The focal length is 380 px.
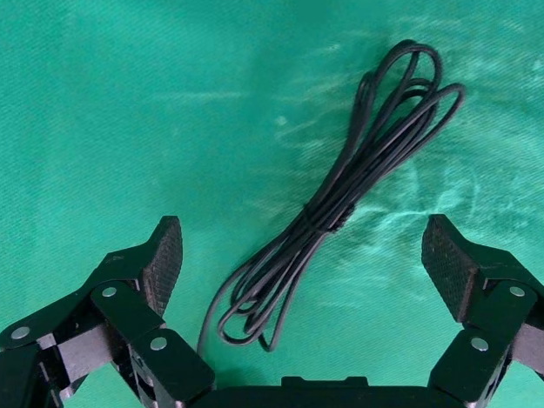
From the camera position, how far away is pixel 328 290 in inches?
7.24

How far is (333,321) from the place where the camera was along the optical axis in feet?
0.61

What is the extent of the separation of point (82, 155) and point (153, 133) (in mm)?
33

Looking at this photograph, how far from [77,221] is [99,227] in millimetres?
10

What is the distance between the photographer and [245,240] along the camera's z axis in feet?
0.58

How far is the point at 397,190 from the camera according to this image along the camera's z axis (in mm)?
174

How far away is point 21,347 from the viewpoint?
0.273 ft

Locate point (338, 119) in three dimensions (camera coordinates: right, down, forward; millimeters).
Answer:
(29, -37, 166)

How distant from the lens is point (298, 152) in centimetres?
16.9

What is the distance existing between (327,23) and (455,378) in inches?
5.45

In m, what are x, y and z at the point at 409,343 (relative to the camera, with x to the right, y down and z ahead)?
(0.070, 0.071, 0.191)

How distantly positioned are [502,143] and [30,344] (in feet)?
0.62

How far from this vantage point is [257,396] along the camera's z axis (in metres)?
0.07

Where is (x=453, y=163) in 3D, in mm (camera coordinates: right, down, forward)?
(83, -18, 171)

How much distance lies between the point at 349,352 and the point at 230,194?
101mm

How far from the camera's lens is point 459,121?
0.17 m

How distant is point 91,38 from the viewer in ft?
0.52

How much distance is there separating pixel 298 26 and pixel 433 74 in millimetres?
61
